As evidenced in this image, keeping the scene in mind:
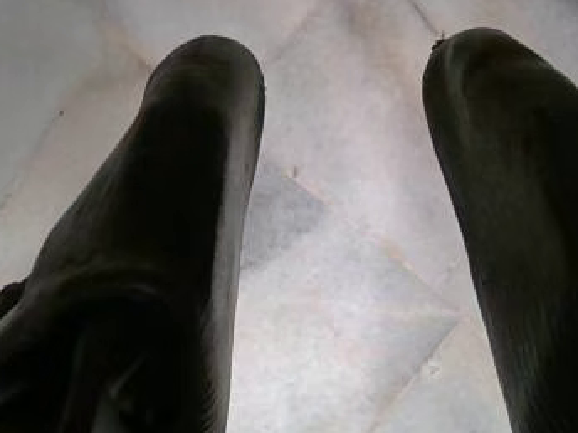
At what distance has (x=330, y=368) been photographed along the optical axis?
2.250 ft

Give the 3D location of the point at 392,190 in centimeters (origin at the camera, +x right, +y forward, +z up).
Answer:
(10.0, 66.6, 2.6)

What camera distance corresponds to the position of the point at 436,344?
2.283ft

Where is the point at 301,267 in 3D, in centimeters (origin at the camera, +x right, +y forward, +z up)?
(1.2, 66.5, -4.7)

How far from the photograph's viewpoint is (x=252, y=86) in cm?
9.5

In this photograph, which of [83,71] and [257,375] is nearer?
[83,71]

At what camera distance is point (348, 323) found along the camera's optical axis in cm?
68.1

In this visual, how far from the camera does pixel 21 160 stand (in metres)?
0.616

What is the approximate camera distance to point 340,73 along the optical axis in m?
0.642

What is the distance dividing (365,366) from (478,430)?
0.137 metres

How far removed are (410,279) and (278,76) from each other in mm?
237

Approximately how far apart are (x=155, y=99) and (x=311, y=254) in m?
0.579

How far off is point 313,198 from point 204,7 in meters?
0.206

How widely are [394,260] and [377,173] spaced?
88 mm

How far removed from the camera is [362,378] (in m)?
0.692

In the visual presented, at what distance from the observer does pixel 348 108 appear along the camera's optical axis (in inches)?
25.50

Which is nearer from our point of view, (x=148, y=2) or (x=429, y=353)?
(x=148, y=2)

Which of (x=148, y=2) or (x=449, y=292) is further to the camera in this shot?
(x=449, y=292)

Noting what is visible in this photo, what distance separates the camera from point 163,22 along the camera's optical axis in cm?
61.4

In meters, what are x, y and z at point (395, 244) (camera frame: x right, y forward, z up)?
(0.104, 0.675, -0.026)

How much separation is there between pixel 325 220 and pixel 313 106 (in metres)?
0.110
